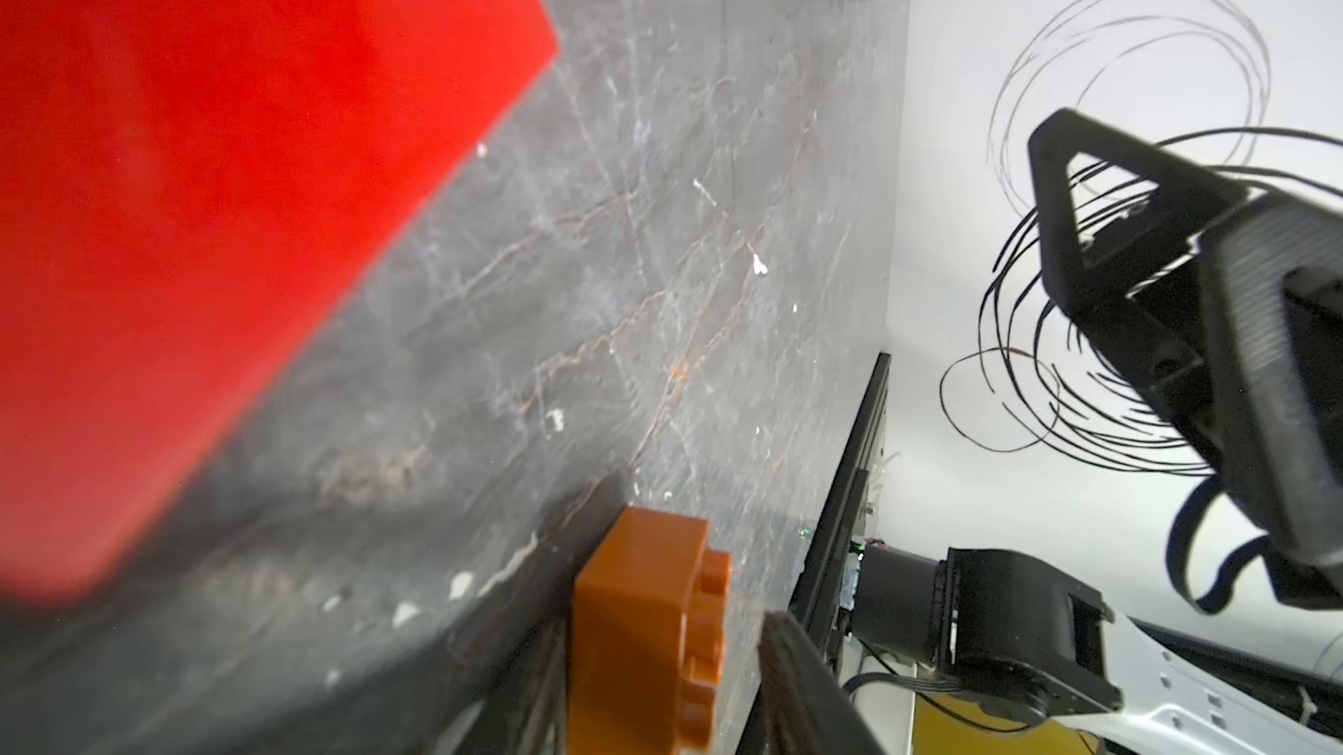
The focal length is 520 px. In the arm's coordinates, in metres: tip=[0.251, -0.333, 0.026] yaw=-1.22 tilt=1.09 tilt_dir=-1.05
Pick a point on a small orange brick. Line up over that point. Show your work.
Small orange brick: pixel (644, 634)
Where the gripper would land: (659, 616)
Error right in the picture ≈ -0.010 m
Error up in the picture ≈ 0.008 m (as if seen from straight overhead; perspective puts the point's pixel below the landing spot)
Picture right, in the arm's axes = (cos(yaw), sin(yaw)) = (cos(-1.22), sin(-1.22)) = (0.344, -0.939)
Picture up, in the arm's axes = (-sin(yaw), cos(yaw)) = (0.939, 0.344)
Move = error right · picture right + error up · picture up = -0.010 · (0.344, -0.939) + 0.008 · (0.939, 0.344) = (0.004, 0.012) m
Target = tip + move = (0.251, -0.333) + (0.004, 0.012) = (0.255, -0.321) m
Length of the move = √(0.004² + 0.012²) = 0.013 m
Lined up before the move (within 0.02 m)? 0.013 < 0.02, so yes
